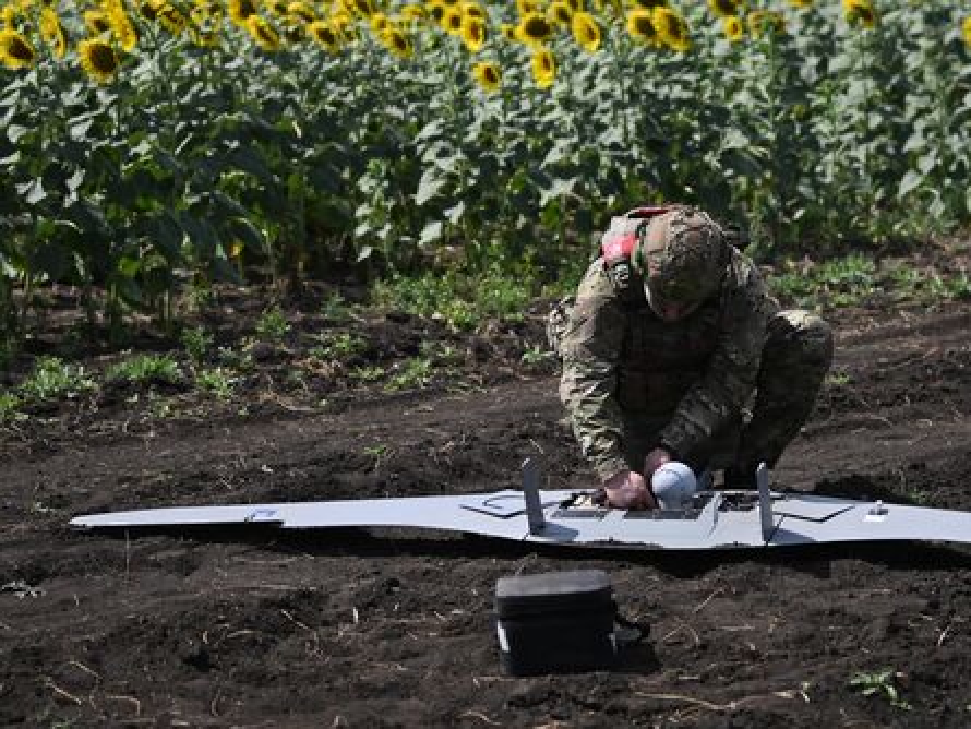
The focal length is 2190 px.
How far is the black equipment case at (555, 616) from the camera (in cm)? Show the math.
Endpoints: (495, 622), (615, 622)
Physical size ≈ 32.5 cm
Size in pixels = 615 - 495 = 120 px
Depth = focal length × physical size / size in pixels = 2190 × 32.5 / 120 = 593.1 cm
